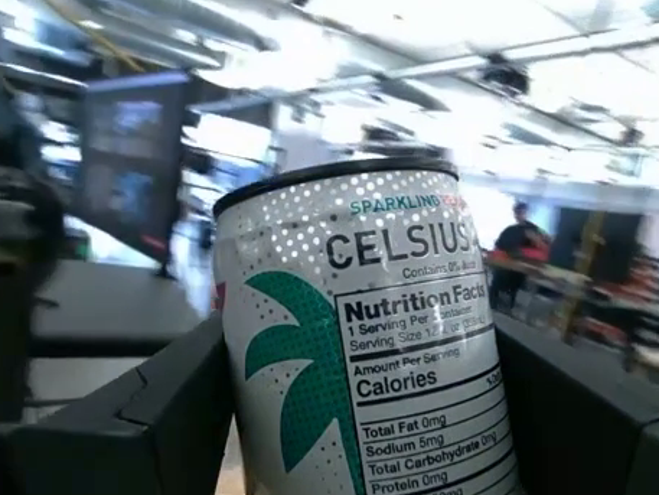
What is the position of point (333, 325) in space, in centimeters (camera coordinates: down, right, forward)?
(1.3, 0.1, 7.9)

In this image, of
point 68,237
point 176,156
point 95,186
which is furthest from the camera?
point 95,186

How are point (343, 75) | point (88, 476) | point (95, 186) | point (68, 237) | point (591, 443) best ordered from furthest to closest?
1. point (343, 75)
2. point (95, 186)
3. point (68, 237)
4. point (591, 443)
5. point (88, 476)

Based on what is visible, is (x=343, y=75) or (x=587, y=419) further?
(x=343, y=75)

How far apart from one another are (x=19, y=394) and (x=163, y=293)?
2.493 feet

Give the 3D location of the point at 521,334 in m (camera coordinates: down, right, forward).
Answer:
(0.017, 0.037, 0.091)

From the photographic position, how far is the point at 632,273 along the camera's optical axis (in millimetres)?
2646

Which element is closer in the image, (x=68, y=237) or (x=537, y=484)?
(x=537, y=484)

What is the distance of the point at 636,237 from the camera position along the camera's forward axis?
8.558 feet

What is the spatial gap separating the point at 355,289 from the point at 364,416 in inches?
0.82

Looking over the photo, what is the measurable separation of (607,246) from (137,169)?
265.4 centimetres

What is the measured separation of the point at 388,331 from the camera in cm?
7.9

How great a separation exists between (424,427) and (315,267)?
32mm

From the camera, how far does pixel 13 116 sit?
0.352 m

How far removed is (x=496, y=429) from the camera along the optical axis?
83mm

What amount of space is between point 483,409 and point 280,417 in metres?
0.036

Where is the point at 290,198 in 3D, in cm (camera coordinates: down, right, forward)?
(-0.9, -0.7, 8.4)

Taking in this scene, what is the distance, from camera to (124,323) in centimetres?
93.5

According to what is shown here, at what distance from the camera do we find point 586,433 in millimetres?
70

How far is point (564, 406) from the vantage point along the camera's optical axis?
75mm

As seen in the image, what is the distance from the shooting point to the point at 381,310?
0.260 ft

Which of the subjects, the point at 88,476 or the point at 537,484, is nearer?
the point at 88,476
